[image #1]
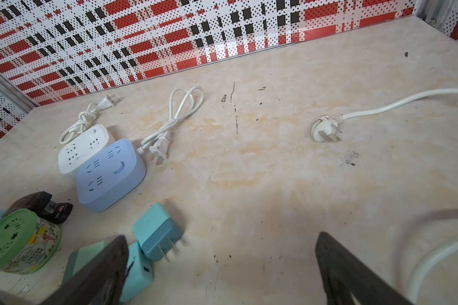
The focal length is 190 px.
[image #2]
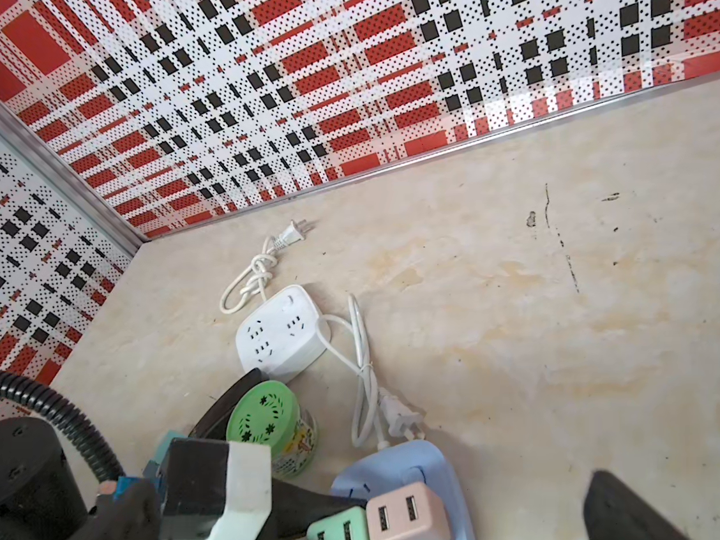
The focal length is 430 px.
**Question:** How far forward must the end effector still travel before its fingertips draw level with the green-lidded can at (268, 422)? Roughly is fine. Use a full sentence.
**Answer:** In the pointing direction, the distance still to close between the jaws and the green-lidded can at (268, 422) is 21cm.

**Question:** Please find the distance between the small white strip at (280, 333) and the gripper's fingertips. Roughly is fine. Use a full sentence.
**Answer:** The small white strip at (280, 333) sits 38cm from the gripper's fingertips.

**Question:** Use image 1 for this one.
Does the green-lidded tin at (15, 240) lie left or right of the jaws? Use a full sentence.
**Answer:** Relative to the end effector, the green-lidded tin at (15, 240) falls on the left.

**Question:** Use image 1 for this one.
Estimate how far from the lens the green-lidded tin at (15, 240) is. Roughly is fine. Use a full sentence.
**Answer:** The photo places the green-lidded tin at (15, 240) at a depth of 23cm.

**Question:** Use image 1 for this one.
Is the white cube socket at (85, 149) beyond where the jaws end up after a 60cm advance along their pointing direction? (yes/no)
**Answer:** no

